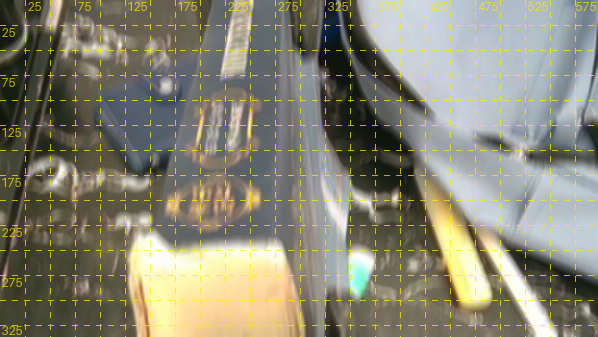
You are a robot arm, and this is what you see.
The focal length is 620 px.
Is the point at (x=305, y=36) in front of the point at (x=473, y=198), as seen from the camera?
Yes

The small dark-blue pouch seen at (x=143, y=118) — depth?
Approximately 19 in

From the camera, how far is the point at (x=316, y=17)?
Approximately 6 in

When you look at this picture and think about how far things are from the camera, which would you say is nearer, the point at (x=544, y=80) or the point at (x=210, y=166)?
The point at (x=210, y=166)

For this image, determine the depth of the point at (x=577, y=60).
Approximately 18 in

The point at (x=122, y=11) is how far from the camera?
Approximately 22 in

